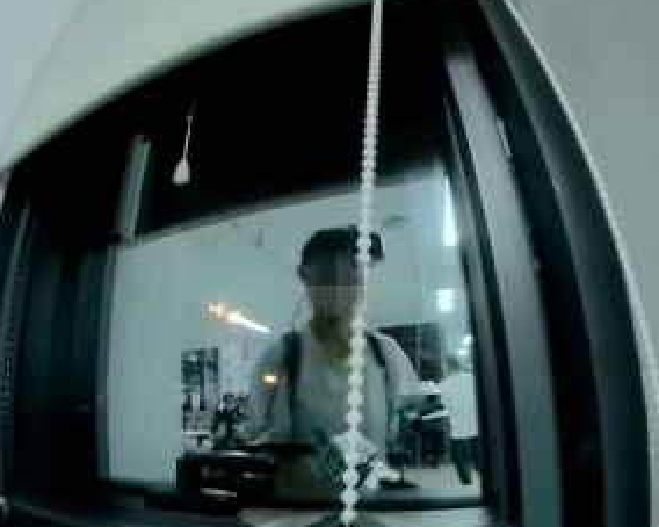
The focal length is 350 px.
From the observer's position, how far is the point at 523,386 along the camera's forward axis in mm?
217

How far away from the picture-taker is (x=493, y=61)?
311mm

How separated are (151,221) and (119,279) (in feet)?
0.441

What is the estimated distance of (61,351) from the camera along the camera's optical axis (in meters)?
0.506

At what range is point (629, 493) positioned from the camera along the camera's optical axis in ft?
0.459

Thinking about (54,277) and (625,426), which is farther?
(54,277)

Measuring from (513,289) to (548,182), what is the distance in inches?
3.29

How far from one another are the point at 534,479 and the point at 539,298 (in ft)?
0.437

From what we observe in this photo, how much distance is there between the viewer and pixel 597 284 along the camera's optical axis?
19.4 cm

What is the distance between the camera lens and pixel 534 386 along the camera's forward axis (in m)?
0.214

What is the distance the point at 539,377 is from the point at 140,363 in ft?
2.070

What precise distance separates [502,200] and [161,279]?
1.910 ft

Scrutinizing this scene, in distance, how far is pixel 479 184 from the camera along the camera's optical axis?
0.930 ft

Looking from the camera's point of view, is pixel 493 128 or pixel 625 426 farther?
pixel 493 128

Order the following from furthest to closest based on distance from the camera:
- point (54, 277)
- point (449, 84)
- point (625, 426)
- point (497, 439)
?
1. point (54, 277)
2. point (449, 84)
3. point (497, 439)
4. point (625, 426)

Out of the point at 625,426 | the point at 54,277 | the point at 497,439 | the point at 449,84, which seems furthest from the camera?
the point at 54,277

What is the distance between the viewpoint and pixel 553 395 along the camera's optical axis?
0.209m

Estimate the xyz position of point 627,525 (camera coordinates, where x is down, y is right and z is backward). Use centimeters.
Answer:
(15.1, 18.4, -13.2)

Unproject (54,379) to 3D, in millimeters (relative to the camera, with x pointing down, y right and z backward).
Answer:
(170, -459, -480)

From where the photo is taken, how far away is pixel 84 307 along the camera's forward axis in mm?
569

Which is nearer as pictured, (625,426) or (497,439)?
(625,426)

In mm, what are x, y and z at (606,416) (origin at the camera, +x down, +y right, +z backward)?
(86, 170, -163)

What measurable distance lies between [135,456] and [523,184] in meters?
0.705
